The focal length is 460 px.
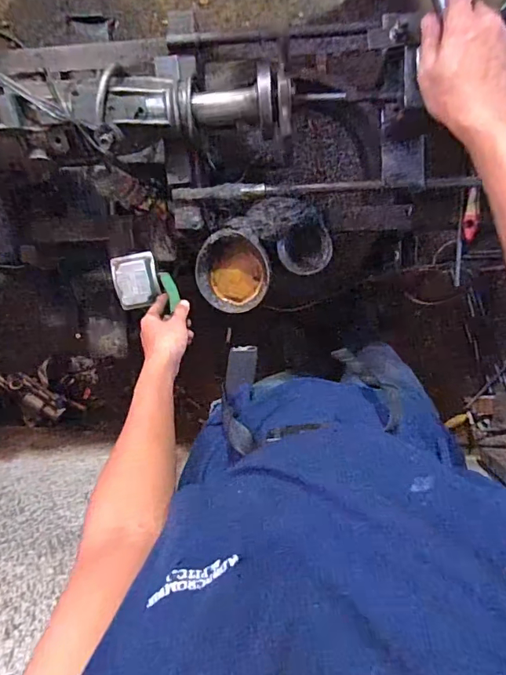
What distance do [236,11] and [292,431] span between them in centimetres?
129.5

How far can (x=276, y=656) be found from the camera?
0.193 meters

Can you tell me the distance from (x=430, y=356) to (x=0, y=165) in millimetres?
1192

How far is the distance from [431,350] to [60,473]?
1107mm

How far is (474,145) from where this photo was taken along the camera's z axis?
40.6cm

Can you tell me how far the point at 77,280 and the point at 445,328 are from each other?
1040 mm

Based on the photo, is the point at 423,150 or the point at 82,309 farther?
the point at 82,309

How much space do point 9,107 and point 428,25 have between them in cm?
49.4

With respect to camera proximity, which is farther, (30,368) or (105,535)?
(30,368)

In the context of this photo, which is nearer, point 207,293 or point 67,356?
point 207,293

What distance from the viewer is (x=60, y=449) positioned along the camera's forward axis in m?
1.324

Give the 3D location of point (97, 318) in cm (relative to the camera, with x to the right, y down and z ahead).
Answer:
(-42.0, -5.0, 122.5)

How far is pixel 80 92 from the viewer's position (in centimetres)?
59.1

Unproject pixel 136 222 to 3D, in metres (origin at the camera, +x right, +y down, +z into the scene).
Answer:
(-0.195, -0.191, 0.759)

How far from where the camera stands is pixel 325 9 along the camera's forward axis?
4.058 feet

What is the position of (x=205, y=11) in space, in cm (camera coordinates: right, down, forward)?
(-13.3, -90.0, 127.7)

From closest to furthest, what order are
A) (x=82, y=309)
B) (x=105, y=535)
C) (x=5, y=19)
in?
(x=105, y=535)
(x=82, y=309)
(x=5, y=19)

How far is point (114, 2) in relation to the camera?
51.40 inches

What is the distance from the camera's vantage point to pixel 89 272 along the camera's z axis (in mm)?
1179

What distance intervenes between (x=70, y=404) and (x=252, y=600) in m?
1.364

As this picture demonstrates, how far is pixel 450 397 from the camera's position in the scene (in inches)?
54.98

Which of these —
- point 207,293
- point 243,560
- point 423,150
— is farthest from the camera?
point 207,293

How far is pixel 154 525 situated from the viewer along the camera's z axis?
0.407 m
